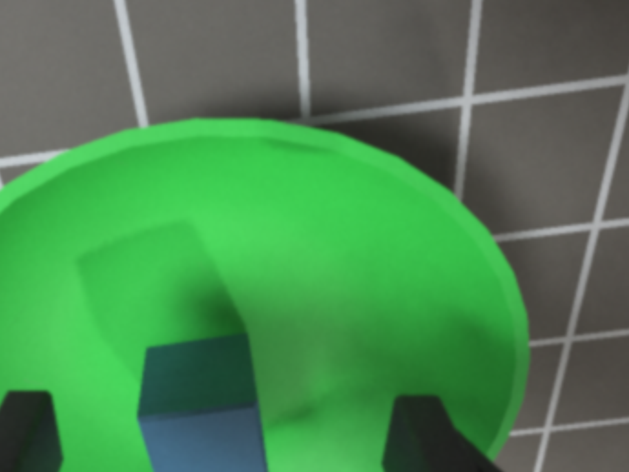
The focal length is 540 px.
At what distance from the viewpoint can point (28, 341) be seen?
0.129m

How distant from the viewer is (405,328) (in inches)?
5.88

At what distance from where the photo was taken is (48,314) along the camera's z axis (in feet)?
0.426

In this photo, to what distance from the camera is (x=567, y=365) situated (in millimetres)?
181

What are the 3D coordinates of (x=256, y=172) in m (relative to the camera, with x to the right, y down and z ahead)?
(-0.013, -0.014, 0.117)

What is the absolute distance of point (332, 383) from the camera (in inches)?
6.41

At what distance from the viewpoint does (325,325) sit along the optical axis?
0.501ft

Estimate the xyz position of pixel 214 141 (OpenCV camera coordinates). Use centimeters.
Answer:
(-1.9, -1.8, 9.9)

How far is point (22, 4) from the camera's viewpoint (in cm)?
10.7

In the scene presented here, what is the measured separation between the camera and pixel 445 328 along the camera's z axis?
0.143 meters
